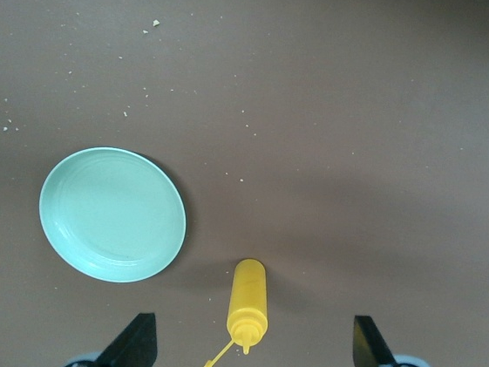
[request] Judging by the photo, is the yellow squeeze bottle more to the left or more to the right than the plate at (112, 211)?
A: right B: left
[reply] A
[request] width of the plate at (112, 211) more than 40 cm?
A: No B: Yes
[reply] A
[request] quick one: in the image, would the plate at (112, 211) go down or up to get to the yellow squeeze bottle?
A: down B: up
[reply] A
